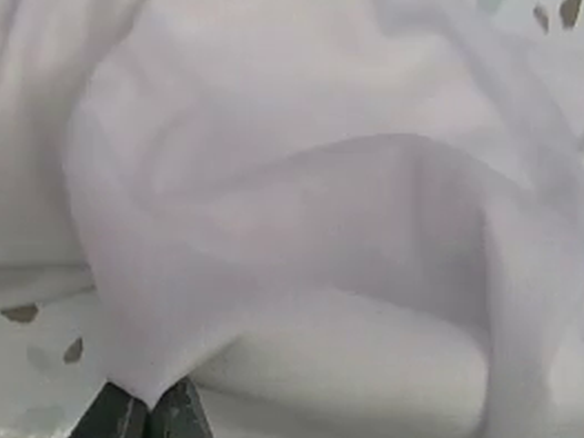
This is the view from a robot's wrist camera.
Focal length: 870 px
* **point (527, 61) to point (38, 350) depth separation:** 10.7 cm
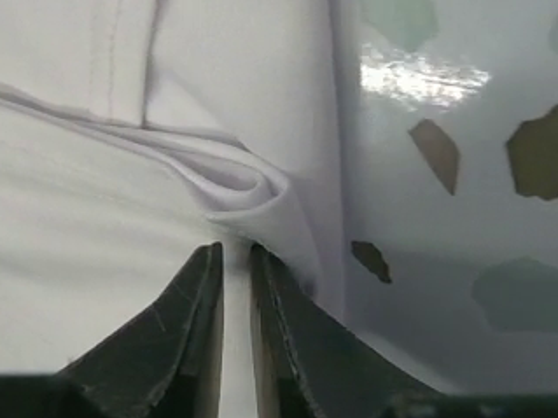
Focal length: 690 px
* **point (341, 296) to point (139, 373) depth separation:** 6.6 cm
